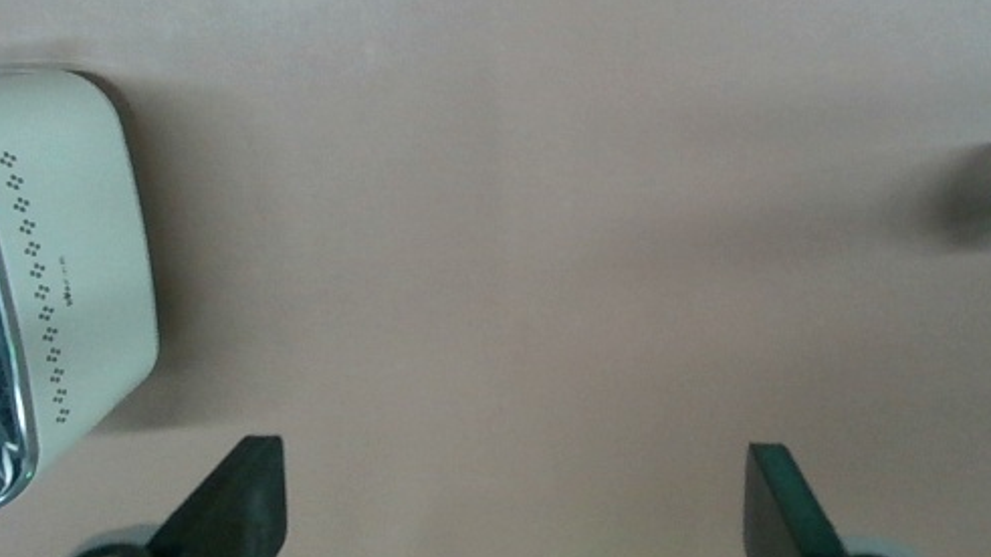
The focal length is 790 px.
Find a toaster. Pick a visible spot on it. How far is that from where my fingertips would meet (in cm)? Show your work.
Where the fingertips would meet: at (516, 485), depth: about 16.4 cm
Toaster: at (37, 333), depth: about 45.1 cm
Ahead = object depth - fingertip depth = 45.1 - 16.4 = 28.7 cm
Right of the fingertips: about -29.7 cm
Down from the fingertips: about 2.1 cm
Straight-line distance = sqrt(ahead^2 + right^2 + down^2) = sqrt(28.7^2 + (-29.7)^2 + 2.1^2) = 41.4 cm
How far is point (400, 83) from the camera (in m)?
0.583
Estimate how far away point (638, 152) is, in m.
0.601
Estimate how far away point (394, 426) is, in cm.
64.1
